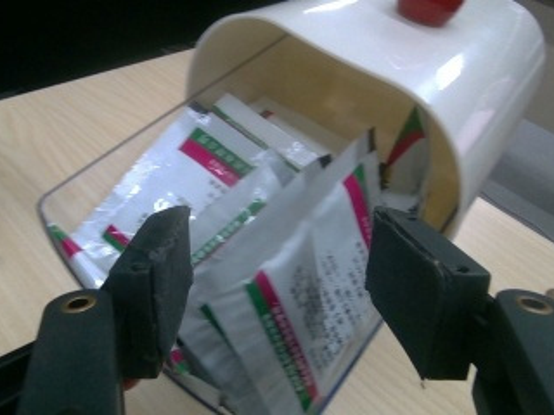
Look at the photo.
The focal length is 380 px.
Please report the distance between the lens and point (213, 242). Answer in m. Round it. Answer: 0.13m
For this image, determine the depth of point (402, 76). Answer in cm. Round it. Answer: 12cm
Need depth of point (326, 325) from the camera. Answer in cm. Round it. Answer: 12cm
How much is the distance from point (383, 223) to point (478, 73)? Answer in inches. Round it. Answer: 3in
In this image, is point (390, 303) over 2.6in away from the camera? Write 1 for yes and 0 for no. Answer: 1
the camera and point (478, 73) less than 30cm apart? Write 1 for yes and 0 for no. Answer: 1
